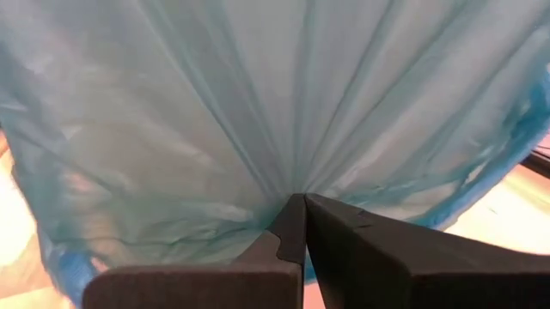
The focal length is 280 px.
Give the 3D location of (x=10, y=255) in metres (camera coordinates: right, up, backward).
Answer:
(-0.237, -0.089, -0.247)

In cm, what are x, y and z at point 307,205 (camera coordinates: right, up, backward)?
(1.0, -1.6, -9.3)

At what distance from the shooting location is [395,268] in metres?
0.04

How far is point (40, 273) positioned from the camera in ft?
0.76

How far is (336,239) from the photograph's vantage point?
7.0 centimetres

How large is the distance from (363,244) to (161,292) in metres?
0.04

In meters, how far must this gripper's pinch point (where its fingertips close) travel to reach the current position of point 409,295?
0.07

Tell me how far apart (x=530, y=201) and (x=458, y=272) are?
15.51 inches

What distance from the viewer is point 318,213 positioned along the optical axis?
0.275 ft

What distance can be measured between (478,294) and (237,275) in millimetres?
30

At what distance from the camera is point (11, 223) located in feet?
0.91

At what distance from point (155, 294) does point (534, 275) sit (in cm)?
4.9

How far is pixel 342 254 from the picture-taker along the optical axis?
6.2 centimetres

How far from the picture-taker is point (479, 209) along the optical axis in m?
0.31

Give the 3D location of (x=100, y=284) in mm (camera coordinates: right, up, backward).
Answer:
(-23, -17, -37)

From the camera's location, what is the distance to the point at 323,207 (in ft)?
0.28

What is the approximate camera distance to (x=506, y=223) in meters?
0.29

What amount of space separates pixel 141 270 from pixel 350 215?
0.171 ft
